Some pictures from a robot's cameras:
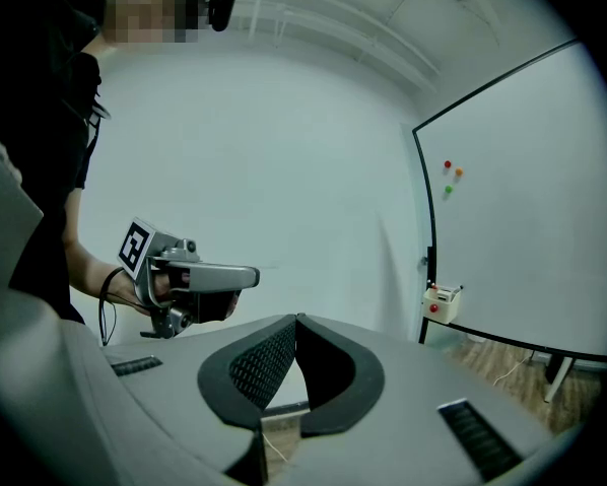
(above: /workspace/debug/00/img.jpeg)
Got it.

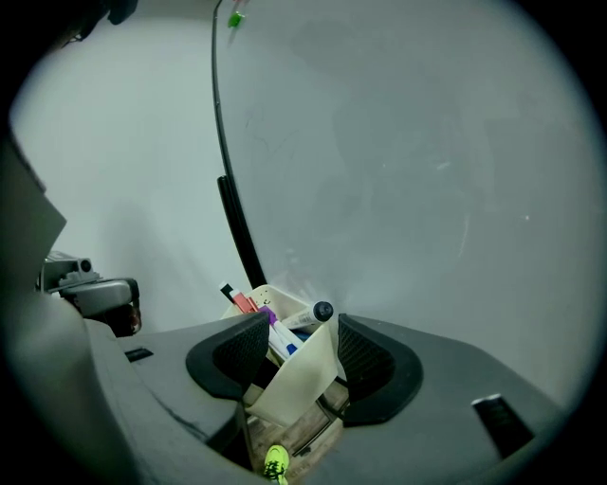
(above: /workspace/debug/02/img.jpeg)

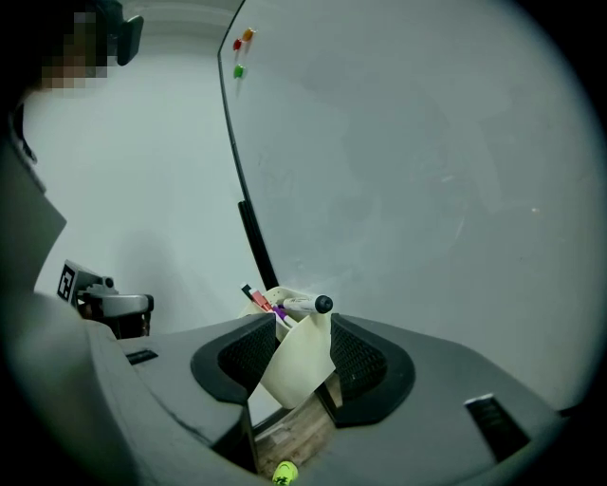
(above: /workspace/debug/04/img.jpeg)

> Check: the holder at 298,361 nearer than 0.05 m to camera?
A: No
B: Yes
A: No
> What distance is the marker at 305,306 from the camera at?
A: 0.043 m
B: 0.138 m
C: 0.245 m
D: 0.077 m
B: 0.138 m
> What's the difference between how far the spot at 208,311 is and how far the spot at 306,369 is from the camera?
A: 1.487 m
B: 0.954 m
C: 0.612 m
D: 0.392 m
D: 0.392 m
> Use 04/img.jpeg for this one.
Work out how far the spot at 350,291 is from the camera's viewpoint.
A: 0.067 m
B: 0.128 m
B: 0.128 m
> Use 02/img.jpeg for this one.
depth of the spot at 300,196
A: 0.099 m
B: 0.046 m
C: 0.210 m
A: 0.099 m
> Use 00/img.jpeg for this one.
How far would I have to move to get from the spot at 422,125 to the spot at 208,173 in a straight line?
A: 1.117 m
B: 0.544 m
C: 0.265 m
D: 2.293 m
A: 1.117 m
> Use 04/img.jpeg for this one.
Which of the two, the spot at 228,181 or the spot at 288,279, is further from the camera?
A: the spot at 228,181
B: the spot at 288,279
A: the spot at 228,181
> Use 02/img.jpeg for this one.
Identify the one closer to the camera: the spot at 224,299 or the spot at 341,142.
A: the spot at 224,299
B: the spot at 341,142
B: the spot at 341,142
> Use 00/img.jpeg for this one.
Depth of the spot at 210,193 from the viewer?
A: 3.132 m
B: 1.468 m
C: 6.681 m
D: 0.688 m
D: 0.688 m
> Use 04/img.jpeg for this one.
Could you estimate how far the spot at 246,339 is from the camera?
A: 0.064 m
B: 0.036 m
A: 0.064 m
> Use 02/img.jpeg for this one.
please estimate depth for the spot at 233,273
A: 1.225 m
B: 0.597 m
B: 0.597 m
